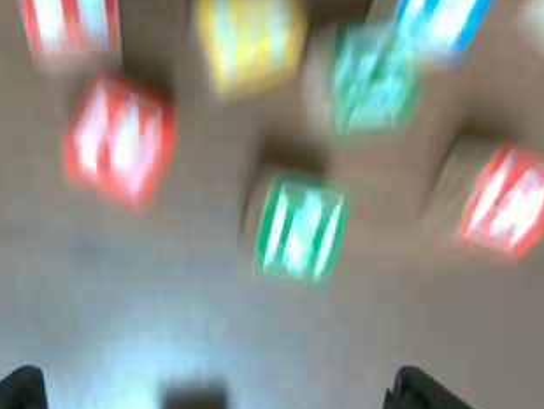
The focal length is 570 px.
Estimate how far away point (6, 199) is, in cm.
20.8
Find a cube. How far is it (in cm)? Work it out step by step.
Location: (250, 14)
Opposite edges: (198, 39), (301, 8)
Apparent size = √((301 − 198)² + (39 − 8)²) = 108 px
Actual size ≈ 3.4 cm
Distance = focal length × actual size ÷ apparent size = 570 × 3.4 ÷ 108 = 17.9 cm
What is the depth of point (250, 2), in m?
0.176
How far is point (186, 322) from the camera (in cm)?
22.5
